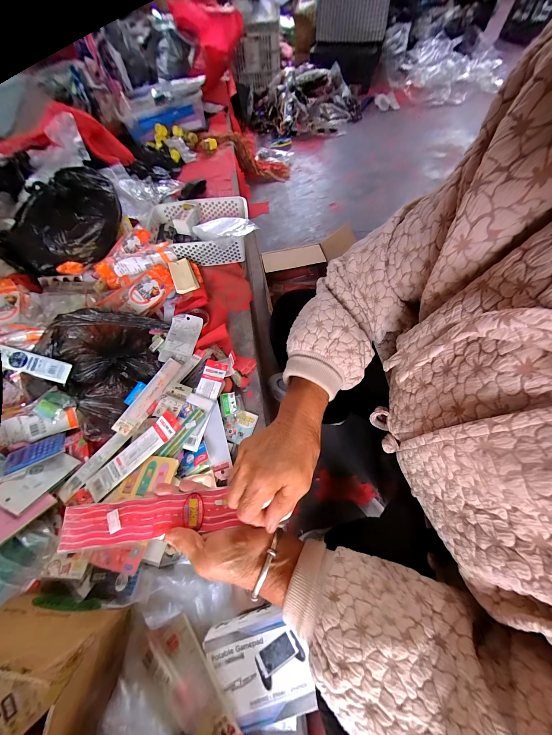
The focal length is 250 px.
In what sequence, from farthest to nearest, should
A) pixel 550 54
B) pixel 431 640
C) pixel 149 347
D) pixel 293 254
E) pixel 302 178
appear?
pixel 302 178
pixel 293 254
pixel 149 347
pixel 431 640
pixel 550 54

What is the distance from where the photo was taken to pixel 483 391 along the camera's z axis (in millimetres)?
143

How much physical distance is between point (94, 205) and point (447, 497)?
96.4 centimetres

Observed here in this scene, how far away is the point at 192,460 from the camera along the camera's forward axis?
1.684 ft

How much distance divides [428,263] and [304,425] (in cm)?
17.8

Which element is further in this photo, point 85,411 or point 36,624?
point 85,411

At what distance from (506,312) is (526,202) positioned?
0.201 ft

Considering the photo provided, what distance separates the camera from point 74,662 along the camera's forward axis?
11.98 inches

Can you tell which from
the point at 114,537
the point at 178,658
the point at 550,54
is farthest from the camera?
the point at 178,658

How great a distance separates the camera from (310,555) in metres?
0.24

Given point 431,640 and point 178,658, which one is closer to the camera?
point 431,640

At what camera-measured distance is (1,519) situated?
0.43 meters

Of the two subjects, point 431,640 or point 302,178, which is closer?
point 431,640

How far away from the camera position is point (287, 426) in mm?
245

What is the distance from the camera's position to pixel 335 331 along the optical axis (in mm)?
261

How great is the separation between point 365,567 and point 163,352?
598 millimetres

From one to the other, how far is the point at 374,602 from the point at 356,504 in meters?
0.47

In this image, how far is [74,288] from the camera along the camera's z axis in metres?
0.69

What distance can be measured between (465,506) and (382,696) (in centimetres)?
13.7

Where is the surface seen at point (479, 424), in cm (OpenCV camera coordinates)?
(11.4, 3.2, 13.8)

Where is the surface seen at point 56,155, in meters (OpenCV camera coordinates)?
(-0.762, -0.737, 0.850)

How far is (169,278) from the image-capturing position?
69.1 cm

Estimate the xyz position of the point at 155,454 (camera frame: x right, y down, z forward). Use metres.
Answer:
(-0.249, 0.181, 0.507)
